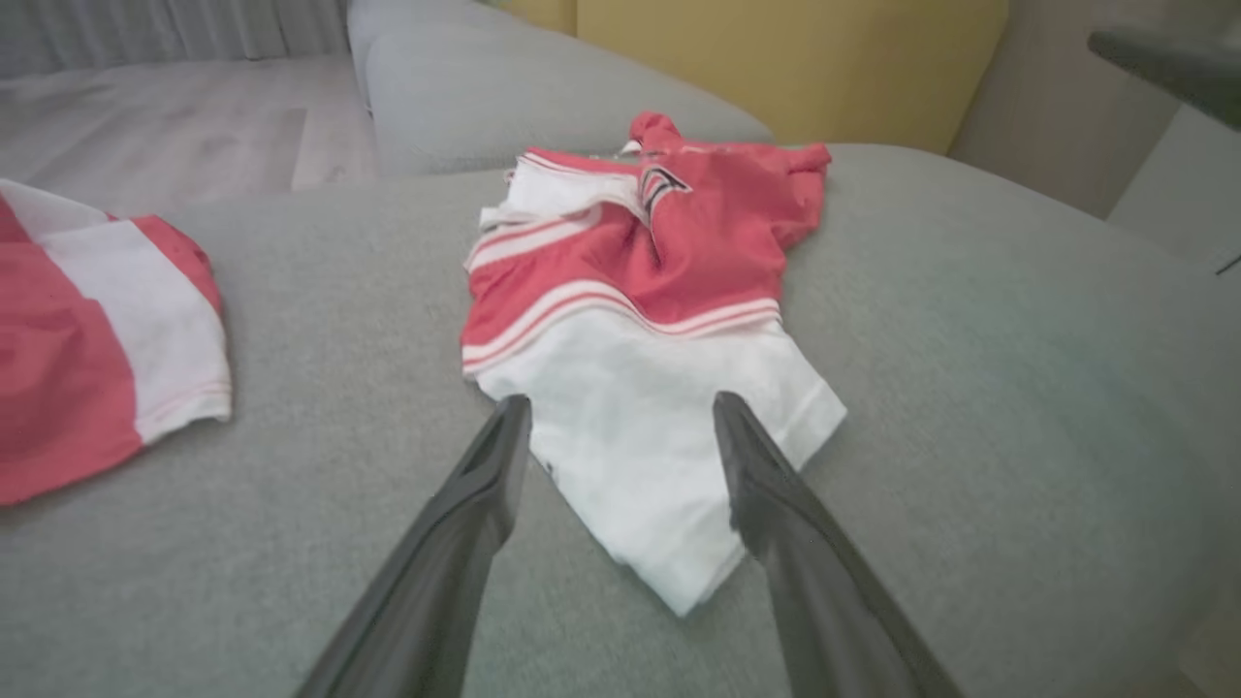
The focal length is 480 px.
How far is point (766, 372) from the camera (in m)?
0.184
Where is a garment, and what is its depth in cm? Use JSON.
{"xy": [626, 260], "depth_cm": 24.1}
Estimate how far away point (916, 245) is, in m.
0.317
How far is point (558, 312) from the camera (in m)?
0.185
